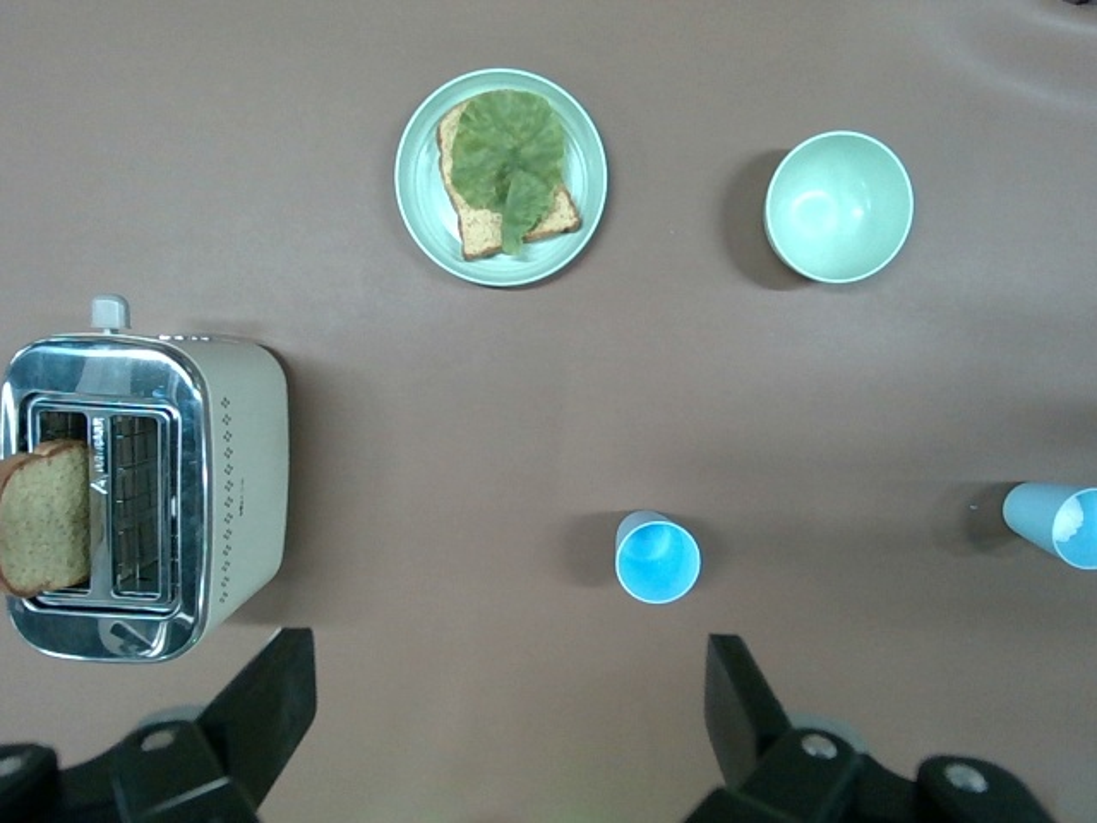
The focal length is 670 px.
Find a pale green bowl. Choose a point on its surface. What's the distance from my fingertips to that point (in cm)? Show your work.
Where the fingertips would meet: at (512, 670), depth: about 16.4 cm
Pale green bowl: at (839, 208), depth: about 64.3 cm
Forward = object depth - fingertip depth = 64.3 - 16.4 = 47.9 cm
Right of the fingertips: about 28.8 cm
Down from the fingertips: about -26.7 cm
Total distance = sqrt(forward^2 + right^2 + down^2) = sqrt(47.9^2 + 28.8^2 + (-26.7)^2) = 61.9 cm
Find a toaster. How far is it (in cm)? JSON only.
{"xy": [239, 498], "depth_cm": 55.0}
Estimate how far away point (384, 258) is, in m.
0.654
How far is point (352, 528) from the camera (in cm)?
68.1
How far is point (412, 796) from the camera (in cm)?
71.1
